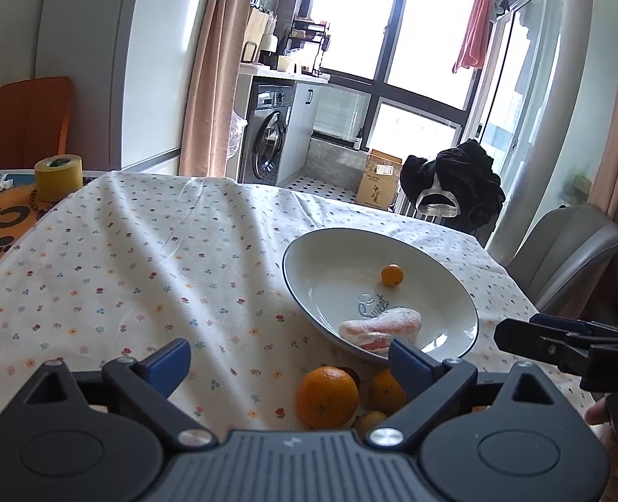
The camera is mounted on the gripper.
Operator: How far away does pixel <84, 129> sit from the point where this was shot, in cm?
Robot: about 80.3 cm
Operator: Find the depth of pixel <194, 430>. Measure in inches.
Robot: about 2.3 in
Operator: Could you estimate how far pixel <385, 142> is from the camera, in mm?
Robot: about 2760 mm
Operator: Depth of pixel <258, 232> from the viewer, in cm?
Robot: about 38.8 cm
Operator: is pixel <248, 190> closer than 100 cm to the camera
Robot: yes
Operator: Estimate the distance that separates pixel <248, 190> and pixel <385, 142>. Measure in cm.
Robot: about 256.2 cm
